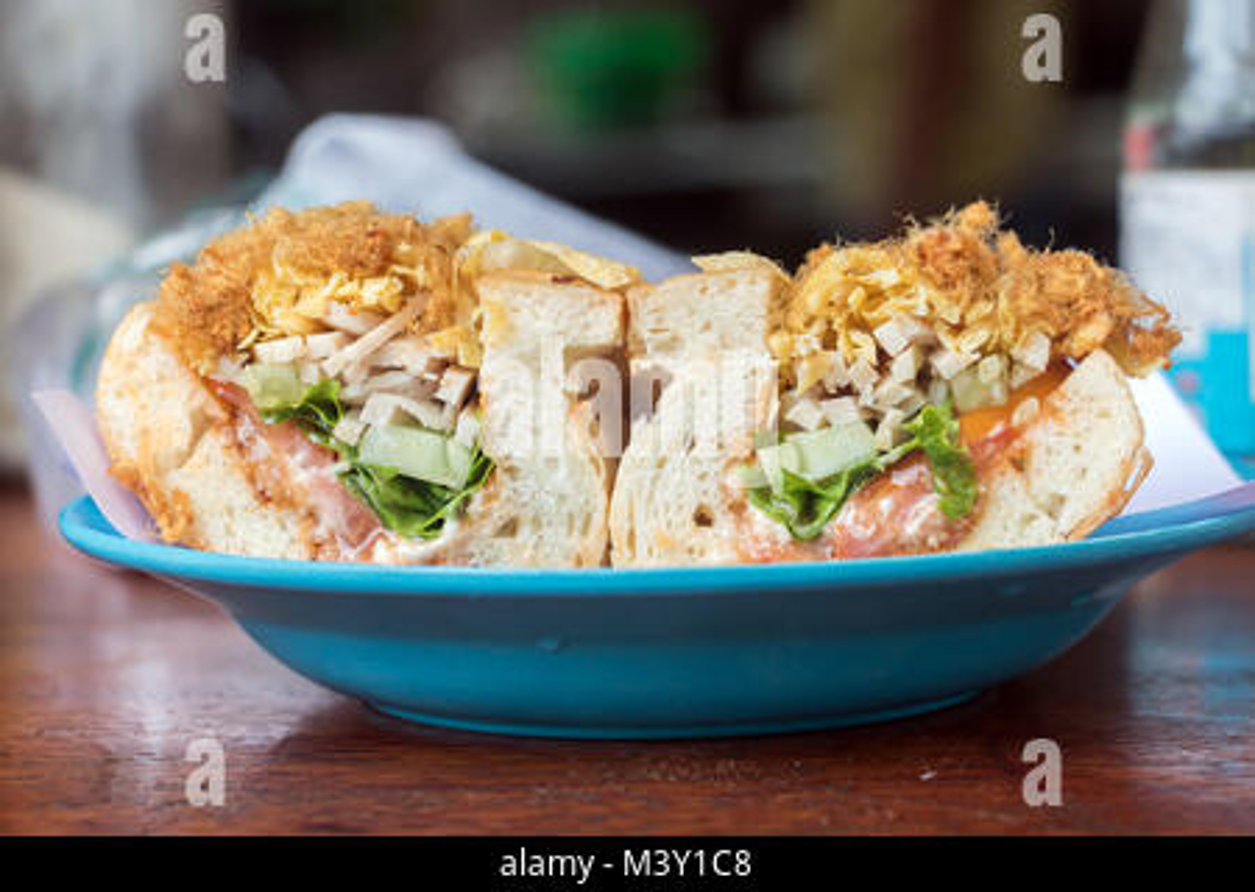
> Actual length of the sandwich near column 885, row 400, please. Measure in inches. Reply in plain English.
Tip to tip, the sandwich near column 885, row 400 measures about 4.3 inches.
